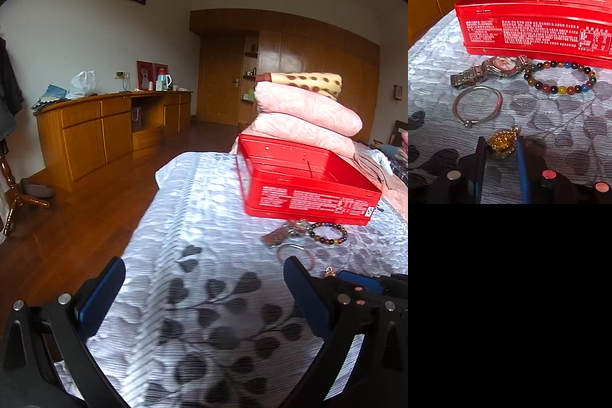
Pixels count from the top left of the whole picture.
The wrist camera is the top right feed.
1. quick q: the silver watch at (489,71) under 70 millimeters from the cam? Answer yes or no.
No.
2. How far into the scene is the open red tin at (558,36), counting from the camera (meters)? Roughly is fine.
Its depth is about 0.17 meters.
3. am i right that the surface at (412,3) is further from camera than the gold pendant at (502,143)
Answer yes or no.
Yes.
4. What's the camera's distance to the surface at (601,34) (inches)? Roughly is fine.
Close to 6 inches.
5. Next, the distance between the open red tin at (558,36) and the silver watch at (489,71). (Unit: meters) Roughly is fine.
I get 0.08 meters.
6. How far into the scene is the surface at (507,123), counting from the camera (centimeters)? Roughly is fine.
It's roughly 15 centimeters from the lens.
